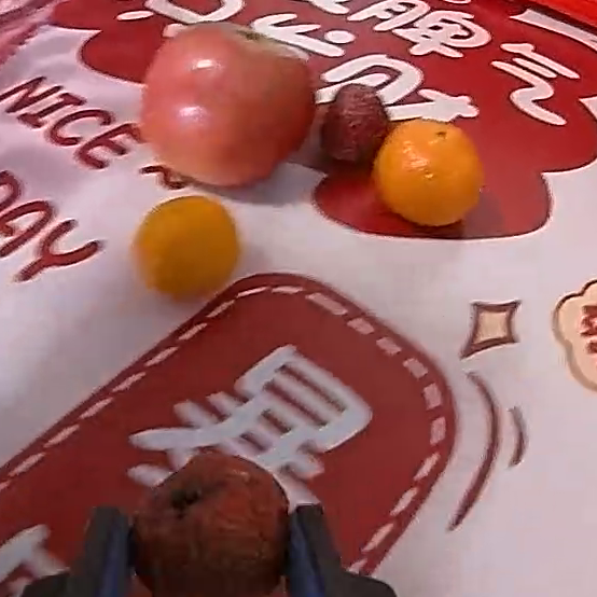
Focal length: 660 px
**Question:** With columns numbered from the right edge, is the column shift that would bring the yellowish fruit at column 189, row 239 to the centre negative or positive?
**Answer:** negative

**Question:** Would the yellowish fruit at column 189, row 239 have to move rightward in the picture to reach its centre?
**Answer:** yes

